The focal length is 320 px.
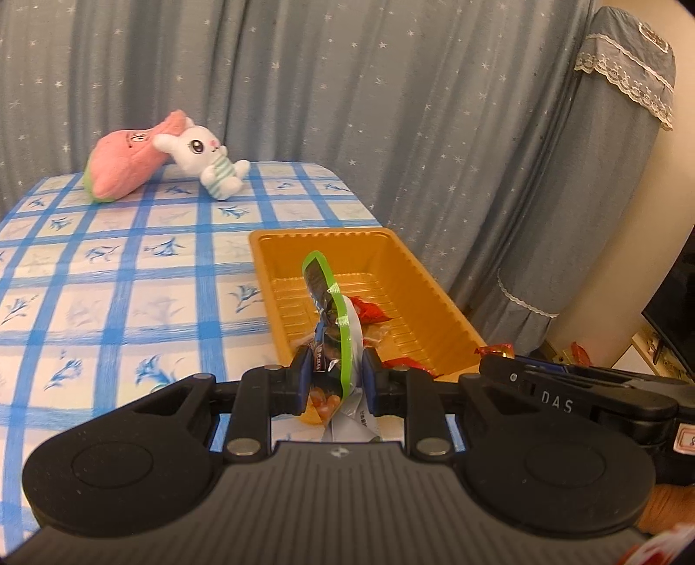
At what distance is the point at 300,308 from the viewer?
404mm

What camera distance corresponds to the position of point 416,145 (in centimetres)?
102.9

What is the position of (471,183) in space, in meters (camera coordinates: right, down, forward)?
(0.484, -0.337, 1.090)

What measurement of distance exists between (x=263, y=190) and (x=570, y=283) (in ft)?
3.969

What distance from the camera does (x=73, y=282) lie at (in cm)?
33.8

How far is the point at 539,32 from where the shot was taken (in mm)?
710

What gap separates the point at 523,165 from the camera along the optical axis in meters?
1.108

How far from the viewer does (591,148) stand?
795 millimetres

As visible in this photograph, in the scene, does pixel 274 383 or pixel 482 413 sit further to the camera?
pixel 274 383

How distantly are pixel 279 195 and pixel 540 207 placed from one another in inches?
39.44

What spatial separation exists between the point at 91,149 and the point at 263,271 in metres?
0.688

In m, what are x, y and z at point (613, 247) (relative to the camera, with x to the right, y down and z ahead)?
(1.210, -0.123, 1.042)

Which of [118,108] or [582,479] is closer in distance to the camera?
[582,479]

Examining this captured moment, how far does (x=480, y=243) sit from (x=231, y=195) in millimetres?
1153

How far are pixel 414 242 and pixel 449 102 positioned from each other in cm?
57.0

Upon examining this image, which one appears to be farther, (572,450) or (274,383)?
(274,383)

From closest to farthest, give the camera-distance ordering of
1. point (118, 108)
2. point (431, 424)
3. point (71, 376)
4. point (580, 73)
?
point (431, 424) < point (71, 376) < point (118, 108) < point (580, 73)

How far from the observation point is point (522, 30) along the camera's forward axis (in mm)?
739

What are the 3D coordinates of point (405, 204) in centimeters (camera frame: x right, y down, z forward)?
(25.0, -26.6, 117.9)

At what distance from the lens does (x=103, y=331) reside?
301mm

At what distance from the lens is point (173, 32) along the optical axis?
1.636ft

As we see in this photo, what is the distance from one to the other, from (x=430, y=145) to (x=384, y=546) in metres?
1.152

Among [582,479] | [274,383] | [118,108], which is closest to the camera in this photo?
[582,479]
